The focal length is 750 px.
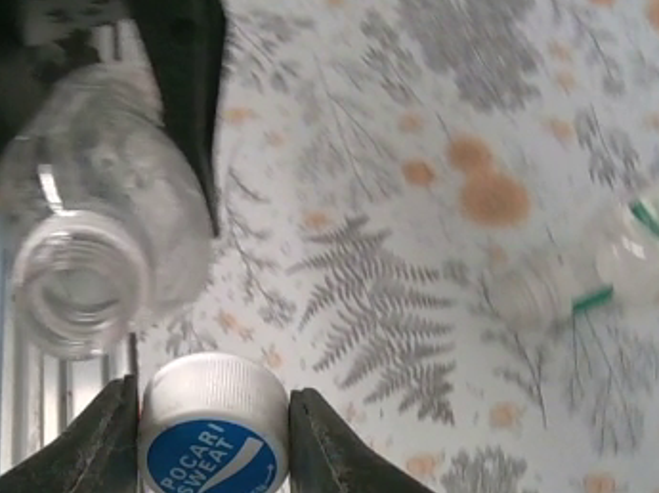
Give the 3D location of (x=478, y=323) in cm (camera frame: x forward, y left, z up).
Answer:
(48.7, -9.2, -4.9)

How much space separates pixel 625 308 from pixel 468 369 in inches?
4.16

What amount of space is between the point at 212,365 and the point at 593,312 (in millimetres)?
399

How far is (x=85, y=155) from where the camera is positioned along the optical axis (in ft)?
0.612

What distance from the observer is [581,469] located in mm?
438

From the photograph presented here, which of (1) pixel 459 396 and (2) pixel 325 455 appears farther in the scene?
(1) pixel 459 396

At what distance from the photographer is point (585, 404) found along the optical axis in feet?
1.502

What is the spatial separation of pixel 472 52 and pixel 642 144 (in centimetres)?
14.2

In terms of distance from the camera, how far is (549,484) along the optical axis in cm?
43.3

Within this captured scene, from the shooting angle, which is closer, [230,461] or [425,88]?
[230,461]

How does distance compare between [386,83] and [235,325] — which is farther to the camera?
[386,83]

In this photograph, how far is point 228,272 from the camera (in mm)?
512

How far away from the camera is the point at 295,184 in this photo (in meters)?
0.550

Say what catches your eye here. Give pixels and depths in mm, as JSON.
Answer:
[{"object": "white cap", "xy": [214, 436], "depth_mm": 130}]

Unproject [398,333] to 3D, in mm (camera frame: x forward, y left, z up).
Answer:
(485, -43, -56)

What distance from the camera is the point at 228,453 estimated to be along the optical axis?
132 millimetres

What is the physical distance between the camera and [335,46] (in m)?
0.621

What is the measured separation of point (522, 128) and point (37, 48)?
393 mm
